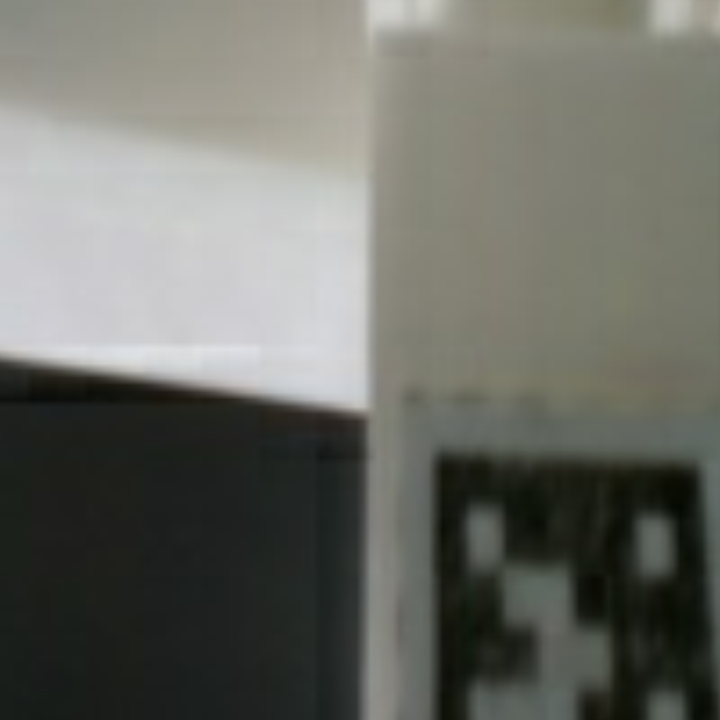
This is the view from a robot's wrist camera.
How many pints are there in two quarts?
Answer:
Four pints
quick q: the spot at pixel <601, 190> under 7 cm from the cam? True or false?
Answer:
false
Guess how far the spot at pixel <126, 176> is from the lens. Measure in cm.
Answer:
roughly 12.5 cm
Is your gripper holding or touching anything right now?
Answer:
No gripper can be seen in this view, so I can't see it holding or touching anything.
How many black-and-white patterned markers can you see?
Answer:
Just one
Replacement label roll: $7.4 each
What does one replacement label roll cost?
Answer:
$7.4
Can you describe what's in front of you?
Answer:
A blurry close-up shows a dark area below a bright white surface on the left, and a greyish panel with a black-and-white square-patterned marker on the right.
